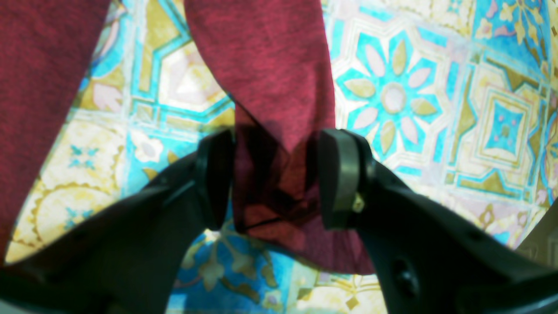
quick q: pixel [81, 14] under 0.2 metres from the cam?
Yes
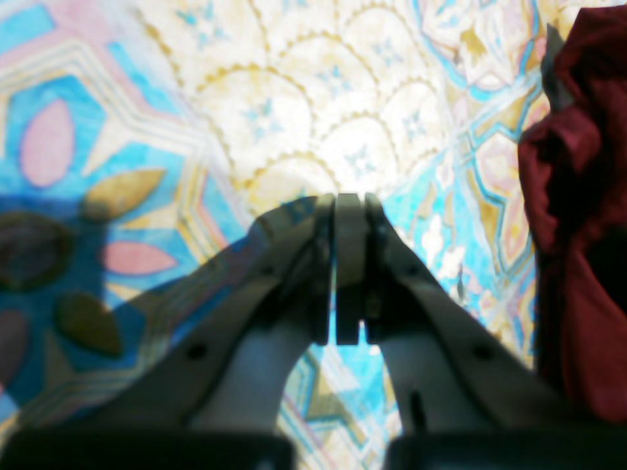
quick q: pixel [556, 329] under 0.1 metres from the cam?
No
